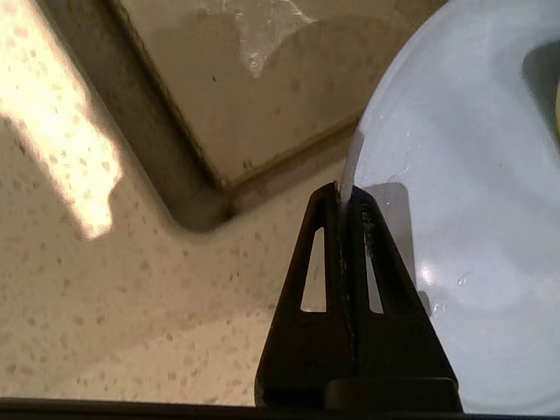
I want to know how far the surface at column 20, row 373 is from the surface at column 192, row 246. Use cm.

8.6

Given 30 cm, is the surface at column 52, row 98 nearer the camera than that? True or false?

true

Find the distance between the surface at column 134, row 196 and the surface at column 152, row 354. Use cm.

6.9

Which is farther away in this picture, the surface at column 504, row 172 or the surface at column 192, row 246?

surface at column 192, row 246

Depth reading at the surface at column 538, row 360? Use cm.

15.4

